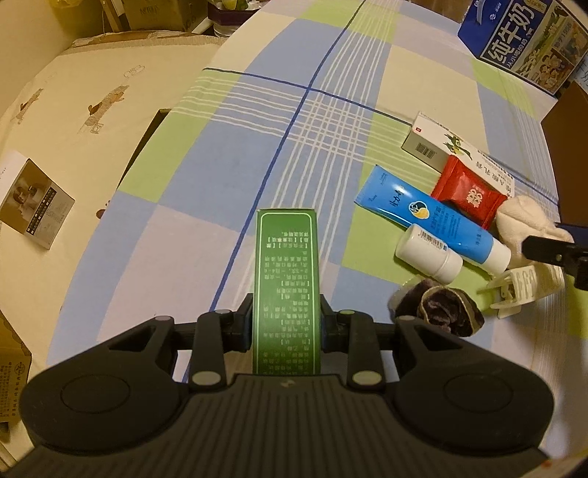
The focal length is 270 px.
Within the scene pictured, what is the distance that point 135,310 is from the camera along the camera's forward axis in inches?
6.54

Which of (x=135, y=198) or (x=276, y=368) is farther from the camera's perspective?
(x=135, y=198)

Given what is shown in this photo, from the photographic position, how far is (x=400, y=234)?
200mm

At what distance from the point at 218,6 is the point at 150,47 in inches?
11.39

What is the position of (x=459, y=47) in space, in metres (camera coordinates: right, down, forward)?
(0.313, -0.337, 0.338)

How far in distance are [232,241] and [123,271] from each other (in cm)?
8.8

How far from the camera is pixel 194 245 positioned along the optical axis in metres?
0.188

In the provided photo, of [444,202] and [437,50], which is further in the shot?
[437,50]

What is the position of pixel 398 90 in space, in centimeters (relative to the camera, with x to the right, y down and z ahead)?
(12.7, -16.4, 26.6)

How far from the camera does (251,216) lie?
0.654 feet

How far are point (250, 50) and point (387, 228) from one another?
10.29 inches

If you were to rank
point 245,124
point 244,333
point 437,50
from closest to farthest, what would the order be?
point 244,333 < point 245,124 < point 437,50

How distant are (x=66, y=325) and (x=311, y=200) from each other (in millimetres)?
222

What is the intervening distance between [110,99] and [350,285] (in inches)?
32.86

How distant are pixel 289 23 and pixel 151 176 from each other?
0.297 metres

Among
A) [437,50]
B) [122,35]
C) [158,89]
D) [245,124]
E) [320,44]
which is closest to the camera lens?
[245,124]

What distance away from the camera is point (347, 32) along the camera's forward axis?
310mm

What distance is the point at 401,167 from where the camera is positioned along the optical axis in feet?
0.742

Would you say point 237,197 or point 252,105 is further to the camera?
point 252,105

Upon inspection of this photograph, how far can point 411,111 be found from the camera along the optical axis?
0.254m

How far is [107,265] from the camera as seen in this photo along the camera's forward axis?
0.580 ft

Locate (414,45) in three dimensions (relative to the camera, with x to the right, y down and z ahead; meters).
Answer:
(0.196, -0.290, 0.315)

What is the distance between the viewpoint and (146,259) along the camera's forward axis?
7.13 inches
